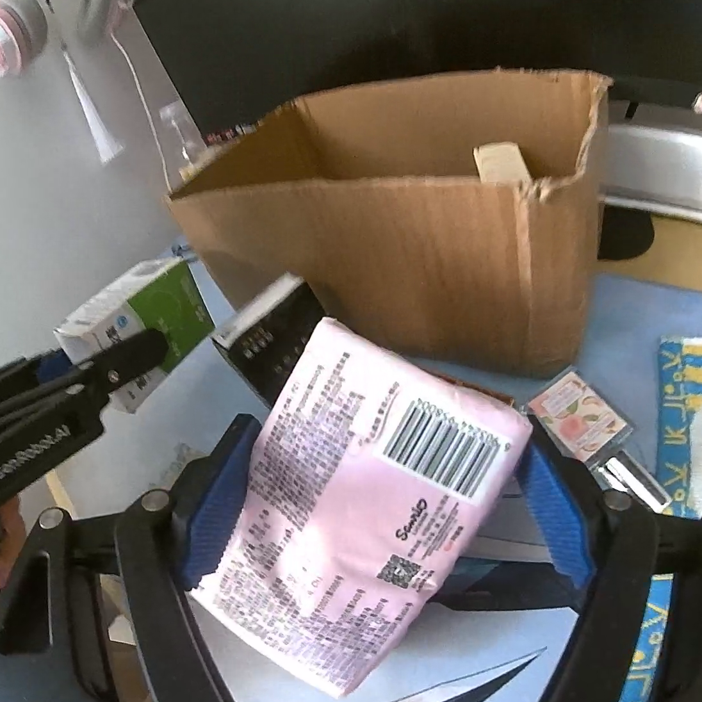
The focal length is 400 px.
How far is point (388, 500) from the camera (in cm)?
9.4
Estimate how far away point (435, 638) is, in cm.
11.0
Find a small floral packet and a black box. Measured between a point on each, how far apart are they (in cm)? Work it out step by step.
Small floral packet: at (579, 416), depth ≈ 13.8 cm
Black box: at (271, 339), depth ≈ 16.6 cm
Difference in the image plane ≈ 12.8 cm
Depth difference = 16.6 − 13.8 = 2.8 cm
Total distance = √(difference in the image plane² + depth difference²) = √(12.8² + 2.8²) = 13.1 cm
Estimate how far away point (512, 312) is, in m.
0.14
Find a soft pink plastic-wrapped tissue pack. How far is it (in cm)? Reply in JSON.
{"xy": [368, 498], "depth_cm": 9.5}
